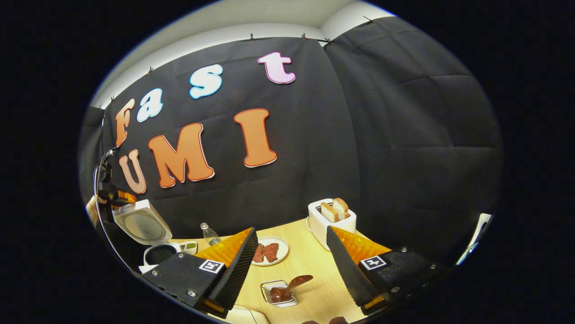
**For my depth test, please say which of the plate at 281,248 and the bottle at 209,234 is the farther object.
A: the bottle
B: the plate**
B: the plate

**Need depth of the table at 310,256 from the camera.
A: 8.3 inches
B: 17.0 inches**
B: 17.0 inches

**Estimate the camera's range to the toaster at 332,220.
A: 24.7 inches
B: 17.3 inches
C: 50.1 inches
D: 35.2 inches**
B: 17.3 inches

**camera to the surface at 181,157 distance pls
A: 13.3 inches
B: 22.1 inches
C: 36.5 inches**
B: 22.1 inches

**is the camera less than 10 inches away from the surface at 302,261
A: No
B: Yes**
A: No

